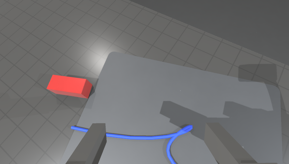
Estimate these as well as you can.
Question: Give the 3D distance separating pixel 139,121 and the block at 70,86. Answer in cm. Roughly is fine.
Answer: 15 cm.

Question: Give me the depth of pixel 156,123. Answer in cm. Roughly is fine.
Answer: 27 cm.

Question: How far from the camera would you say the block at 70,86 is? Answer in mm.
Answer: 285 mm.

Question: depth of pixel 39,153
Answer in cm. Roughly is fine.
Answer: 27 cm.

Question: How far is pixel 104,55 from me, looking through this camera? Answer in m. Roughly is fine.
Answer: 0.34 m.

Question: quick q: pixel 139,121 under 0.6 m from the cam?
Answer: Yes.

